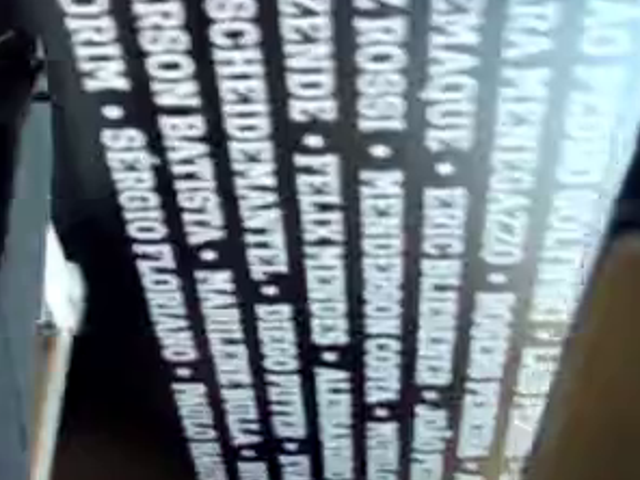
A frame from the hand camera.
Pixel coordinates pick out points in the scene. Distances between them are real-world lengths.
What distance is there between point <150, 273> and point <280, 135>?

205mm.

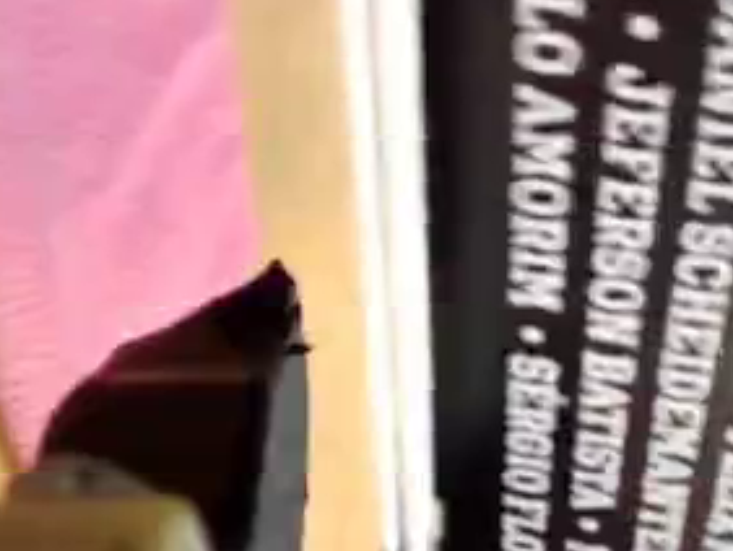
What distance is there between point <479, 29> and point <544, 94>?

44mm.

